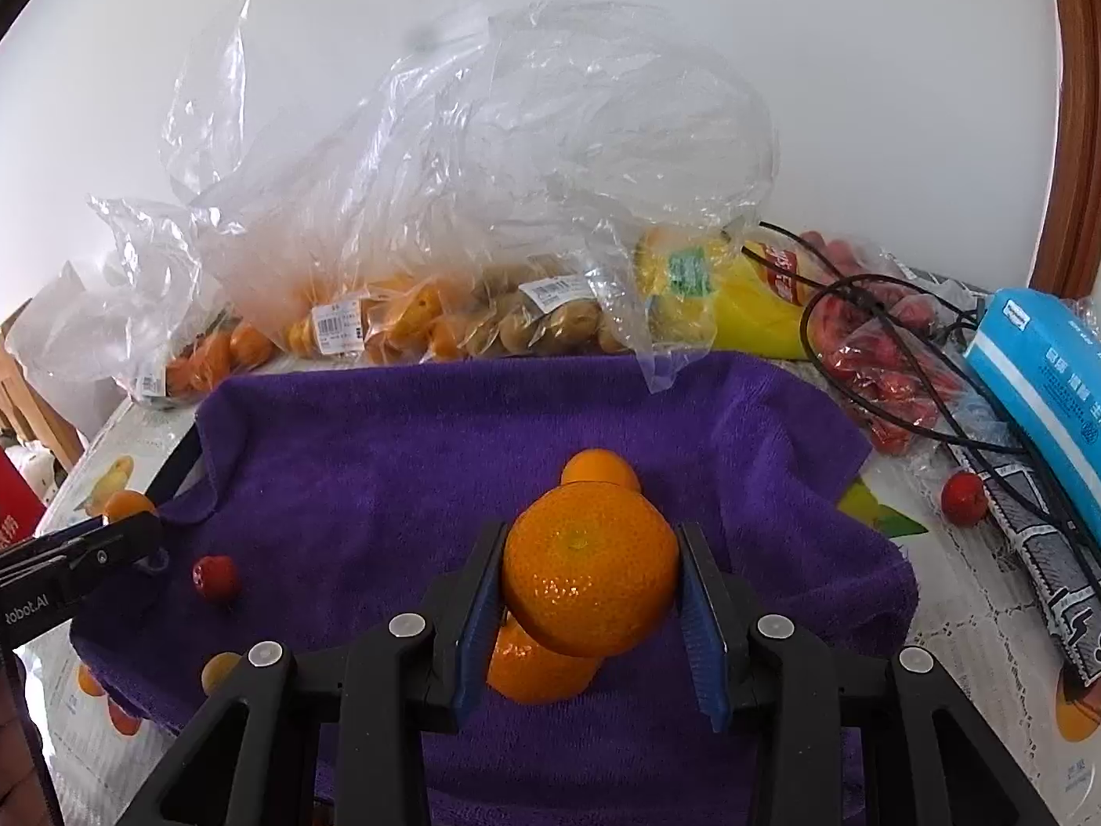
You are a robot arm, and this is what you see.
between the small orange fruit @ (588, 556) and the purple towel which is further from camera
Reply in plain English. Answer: The purple towel is farther.
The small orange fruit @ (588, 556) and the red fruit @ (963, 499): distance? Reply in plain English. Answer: The distance is about 196 mm.
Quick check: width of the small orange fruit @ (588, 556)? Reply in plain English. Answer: About 38 mm across.
